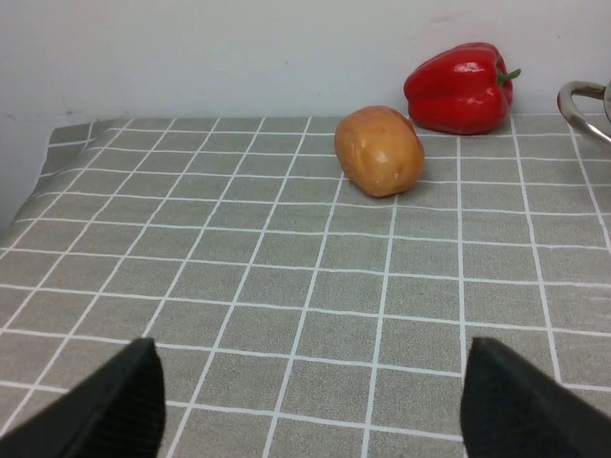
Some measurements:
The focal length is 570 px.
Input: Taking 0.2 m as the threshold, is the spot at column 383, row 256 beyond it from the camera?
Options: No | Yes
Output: Yes
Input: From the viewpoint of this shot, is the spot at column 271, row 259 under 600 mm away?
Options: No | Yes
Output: Yes
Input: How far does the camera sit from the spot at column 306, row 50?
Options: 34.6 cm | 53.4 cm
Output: 53.4 cm
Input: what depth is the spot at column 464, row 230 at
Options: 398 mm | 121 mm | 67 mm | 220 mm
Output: 398 mm
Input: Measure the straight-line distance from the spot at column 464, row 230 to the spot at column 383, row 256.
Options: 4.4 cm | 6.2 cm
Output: 6.2 cm
